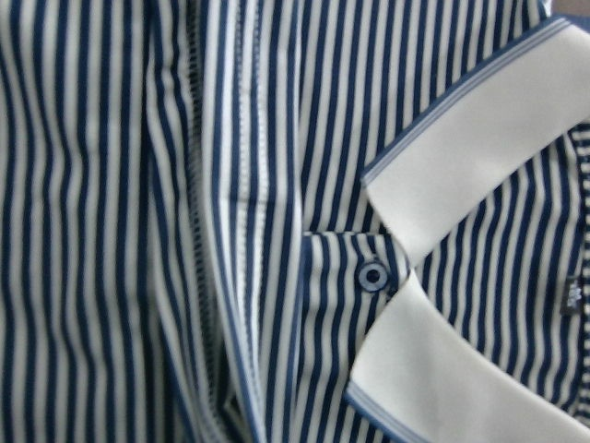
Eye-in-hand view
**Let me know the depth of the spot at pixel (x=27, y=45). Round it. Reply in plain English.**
13 cm, roughly.

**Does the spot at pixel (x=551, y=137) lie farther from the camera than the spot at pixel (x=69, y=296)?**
Yep.

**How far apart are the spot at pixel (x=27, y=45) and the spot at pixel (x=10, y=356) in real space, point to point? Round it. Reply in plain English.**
Straight line: 10 cm.

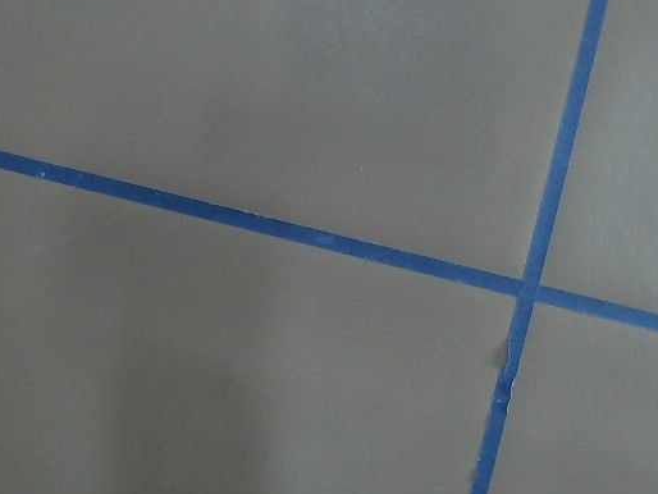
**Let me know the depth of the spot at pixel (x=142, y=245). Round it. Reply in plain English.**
34 cm, roughly.

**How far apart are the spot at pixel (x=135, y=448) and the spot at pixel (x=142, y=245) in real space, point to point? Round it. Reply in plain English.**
Straight line: 12 cm.

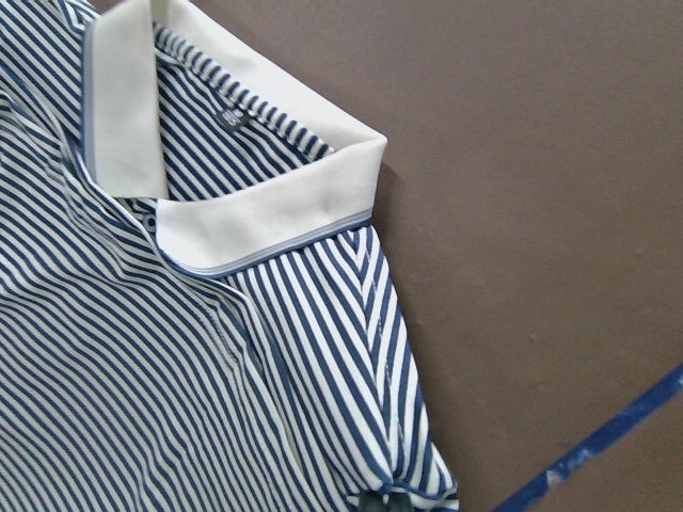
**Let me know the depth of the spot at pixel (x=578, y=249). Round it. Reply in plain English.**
24 cm, roughly.

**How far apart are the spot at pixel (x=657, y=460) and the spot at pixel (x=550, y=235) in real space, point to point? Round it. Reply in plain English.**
Straight line: 12 cm.

